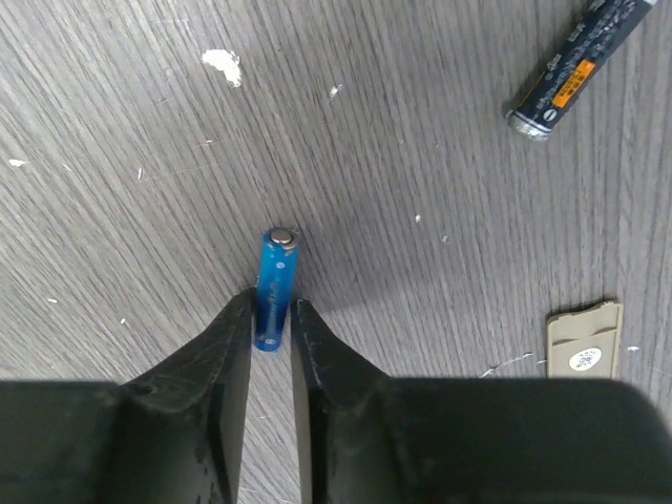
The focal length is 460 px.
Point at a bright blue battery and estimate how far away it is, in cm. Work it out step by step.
Position in the image: (280, 238)
Edge pixels: (257, 287), (291, 291)
Size in the image = √((291 − 257)² + (291 − 287)²) = 34 px
Real size ≈ 1.0 cm
Depth = focal length × real size / size in the image = 460 × 1.0 / 34 = 13.5 cm
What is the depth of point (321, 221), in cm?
13.3
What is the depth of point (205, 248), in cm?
13.8
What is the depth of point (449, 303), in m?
0.15
